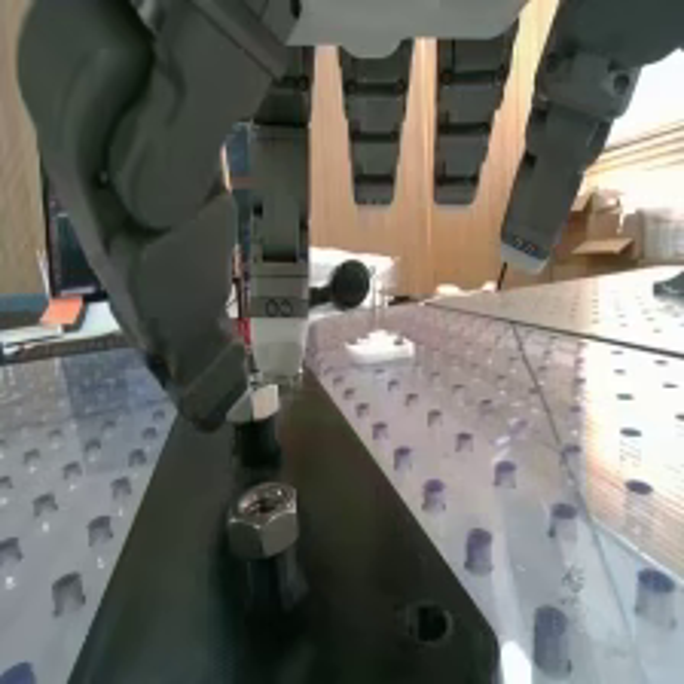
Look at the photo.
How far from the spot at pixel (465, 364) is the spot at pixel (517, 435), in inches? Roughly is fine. 4 inches
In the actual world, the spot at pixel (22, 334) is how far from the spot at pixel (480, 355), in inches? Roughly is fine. 57 inches
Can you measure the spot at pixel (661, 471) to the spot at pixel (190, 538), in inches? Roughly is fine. 5 inches
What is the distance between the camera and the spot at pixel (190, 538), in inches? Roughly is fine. 4 inches
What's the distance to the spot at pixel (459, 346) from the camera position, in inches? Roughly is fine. 11 inches
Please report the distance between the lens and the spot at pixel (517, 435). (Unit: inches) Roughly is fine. 6 inches
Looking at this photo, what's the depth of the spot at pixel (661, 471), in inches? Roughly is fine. 5 inches
